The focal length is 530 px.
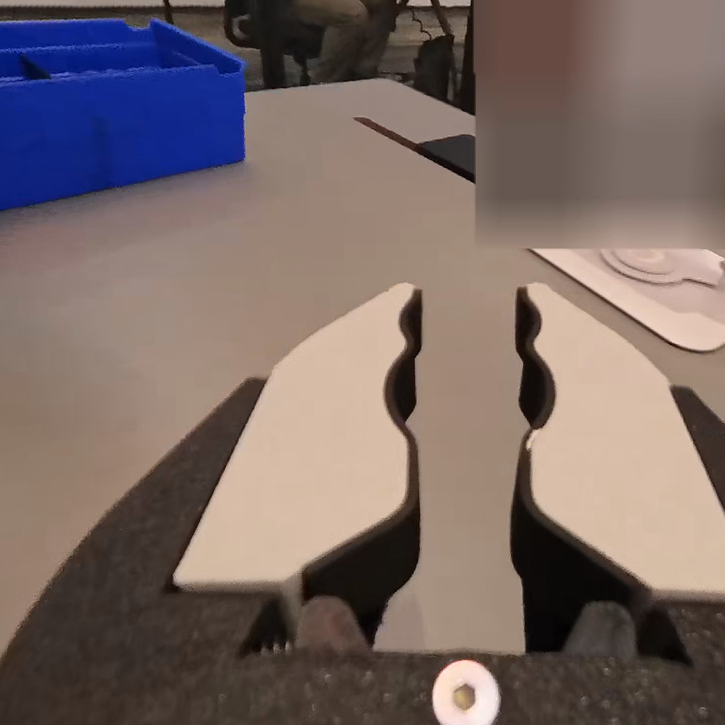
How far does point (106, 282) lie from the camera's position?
0.443 metres

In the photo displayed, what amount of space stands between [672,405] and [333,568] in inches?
2.32

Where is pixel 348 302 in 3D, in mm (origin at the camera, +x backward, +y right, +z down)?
(-422, -4, -48)

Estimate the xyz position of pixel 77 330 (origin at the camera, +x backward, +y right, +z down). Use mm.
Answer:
(-402, -179, -24)

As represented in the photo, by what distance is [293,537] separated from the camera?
72mm

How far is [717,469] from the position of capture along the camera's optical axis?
0.230ft

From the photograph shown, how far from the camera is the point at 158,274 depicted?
17.81 inches

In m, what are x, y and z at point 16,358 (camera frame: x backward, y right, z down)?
(-0.383, -0.203, -0.005)

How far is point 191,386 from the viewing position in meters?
0.358

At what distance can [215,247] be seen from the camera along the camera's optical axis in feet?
1.587

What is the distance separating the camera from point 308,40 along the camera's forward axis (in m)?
2.371

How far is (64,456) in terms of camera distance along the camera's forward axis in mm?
324

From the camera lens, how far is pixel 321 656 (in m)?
0.056

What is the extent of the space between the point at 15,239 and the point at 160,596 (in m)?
0.502
